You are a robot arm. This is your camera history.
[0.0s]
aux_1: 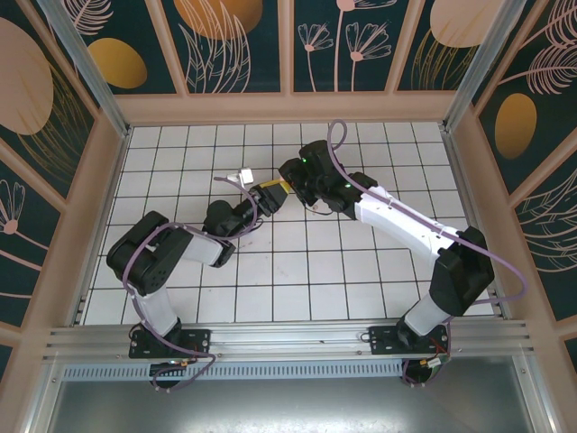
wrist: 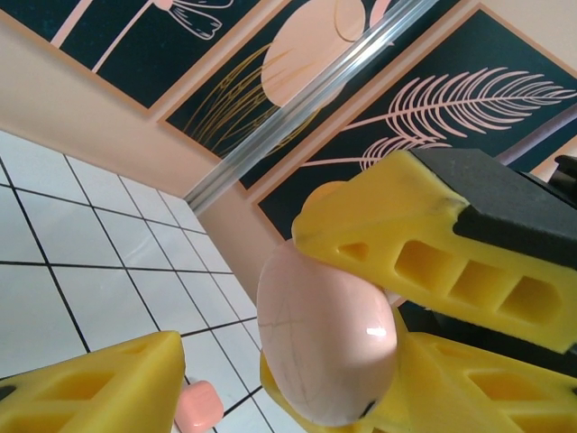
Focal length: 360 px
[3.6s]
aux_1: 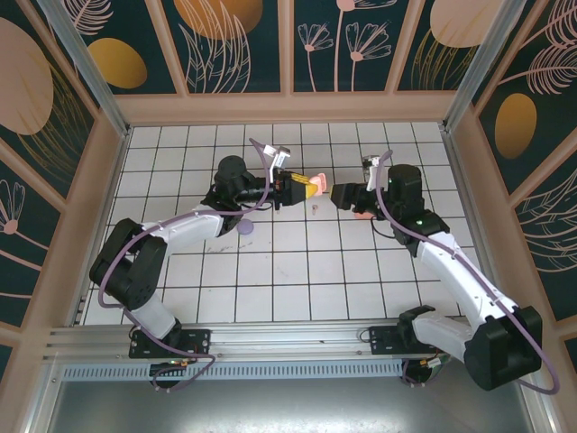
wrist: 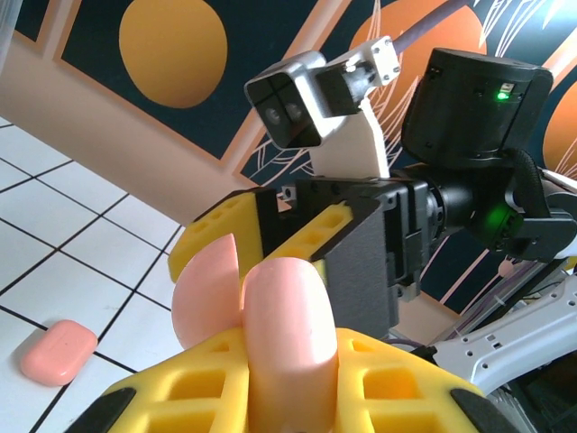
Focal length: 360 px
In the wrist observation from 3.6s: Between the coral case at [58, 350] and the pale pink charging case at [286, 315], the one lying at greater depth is the coral case.
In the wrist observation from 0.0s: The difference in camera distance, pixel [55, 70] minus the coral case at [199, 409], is 9.6 cm.
